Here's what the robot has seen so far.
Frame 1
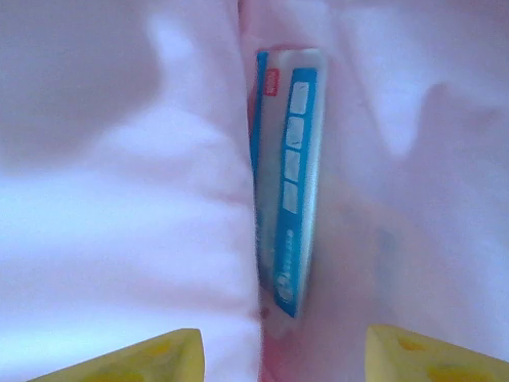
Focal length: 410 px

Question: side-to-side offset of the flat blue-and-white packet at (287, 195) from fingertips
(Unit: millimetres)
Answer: 6 to the right

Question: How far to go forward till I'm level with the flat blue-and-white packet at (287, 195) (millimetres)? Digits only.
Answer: 160

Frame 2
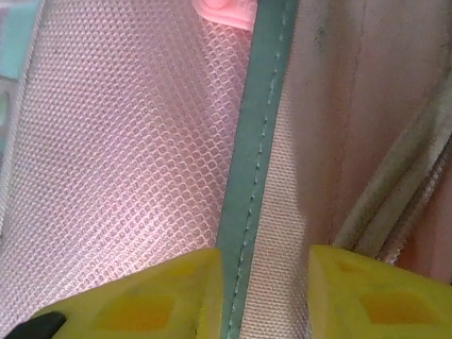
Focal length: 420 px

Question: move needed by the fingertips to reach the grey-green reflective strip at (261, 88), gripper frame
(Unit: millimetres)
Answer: 1 to the left, 35 up, 20 forward

